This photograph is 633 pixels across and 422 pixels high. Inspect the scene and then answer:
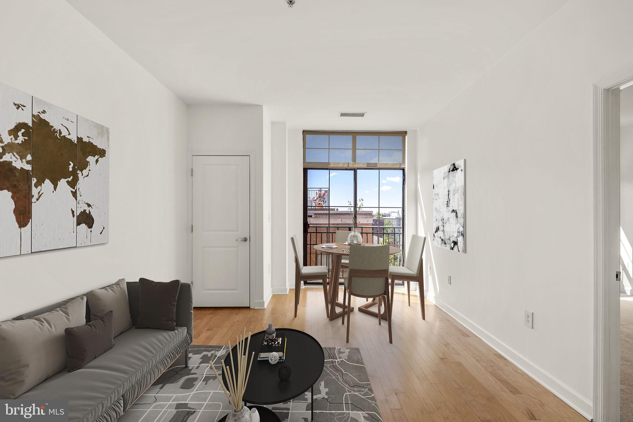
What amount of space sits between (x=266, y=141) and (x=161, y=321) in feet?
9.69

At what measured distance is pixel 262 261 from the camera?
4188 mm

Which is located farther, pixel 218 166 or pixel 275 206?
pixel 275 206

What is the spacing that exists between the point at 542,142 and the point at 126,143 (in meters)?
3.55

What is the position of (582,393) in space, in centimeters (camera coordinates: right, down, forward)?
(177, 121, 202)

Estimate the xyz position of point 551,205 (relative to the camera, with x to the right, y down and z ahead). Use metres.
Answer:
(1.77, -0.04, 2.30)

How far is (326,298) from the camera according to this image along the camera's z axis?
13.2 feet

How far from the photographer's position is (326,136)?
18.0 feet

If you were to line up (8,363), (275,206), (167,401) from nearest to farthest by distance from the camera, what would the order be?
(8,363)
(167,401)
(275,206)

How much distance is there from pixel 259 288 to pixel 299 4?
10.9 feet

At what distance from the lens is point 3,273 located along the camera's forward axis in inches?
66.9

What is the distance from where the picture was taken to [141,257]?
307 centimetres

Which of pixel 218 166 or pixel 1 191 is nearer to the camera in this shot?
pixel 1 191

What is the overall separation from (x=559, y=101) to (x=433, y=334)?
2.48m

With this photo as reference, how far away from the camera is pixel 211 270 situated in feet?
13.8

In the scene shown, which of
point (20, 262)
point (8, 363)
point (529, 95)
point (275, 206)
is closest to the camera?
point (8, 363)

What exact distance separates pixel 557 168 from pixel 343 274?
376 centimetres

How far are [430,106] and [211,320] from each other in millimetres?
4008

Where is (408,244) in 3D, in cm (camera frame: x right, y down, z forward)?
(161, 58, 534)

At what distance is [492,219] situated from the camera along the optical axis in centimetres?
304

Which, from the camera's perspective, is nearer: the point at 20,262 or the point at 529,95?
the point at 20,262

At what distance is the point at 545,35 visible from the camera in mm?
2324

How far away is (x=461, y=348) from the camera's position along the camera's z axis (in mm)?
3012
